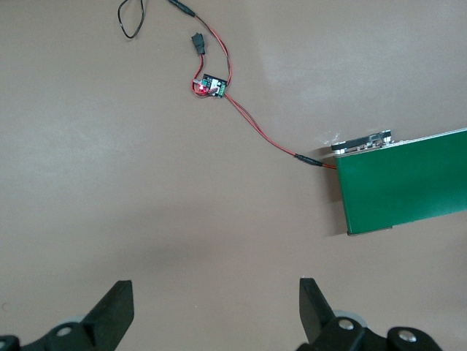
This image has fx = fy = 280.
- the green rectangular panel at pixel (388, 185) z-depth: 0.518 meters
